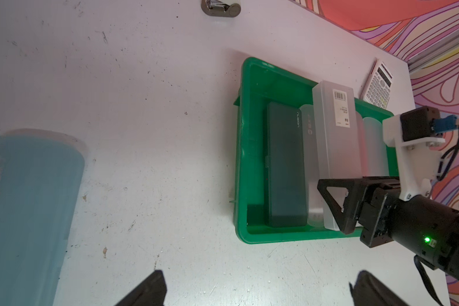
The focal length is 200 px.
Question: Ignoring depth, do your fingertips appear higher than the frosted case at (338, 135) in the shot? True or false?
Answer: false

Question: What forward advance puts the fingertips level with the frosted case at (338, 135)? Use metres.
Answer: 0.228

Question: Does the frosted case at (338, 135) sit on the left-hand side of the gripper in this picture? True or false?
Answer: false

